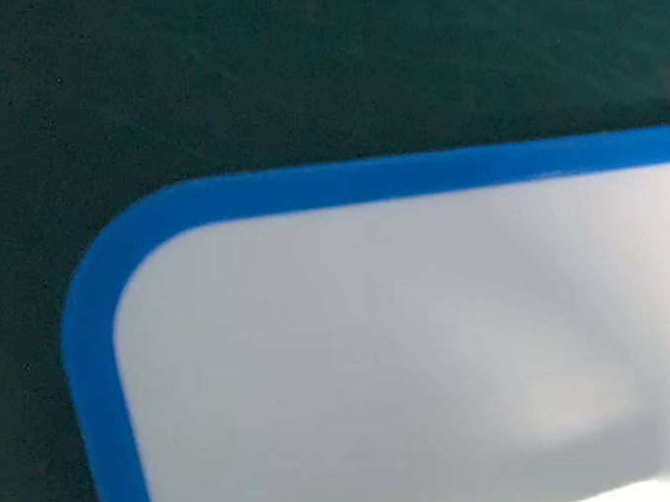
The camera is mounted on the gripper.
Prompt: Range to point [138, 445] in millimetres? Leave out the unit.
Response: 108

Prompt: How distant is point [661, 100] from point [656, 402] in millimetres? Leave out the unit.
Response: 50

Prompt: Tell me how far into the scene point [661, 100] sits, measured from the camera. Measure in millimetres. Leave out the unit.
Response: 99

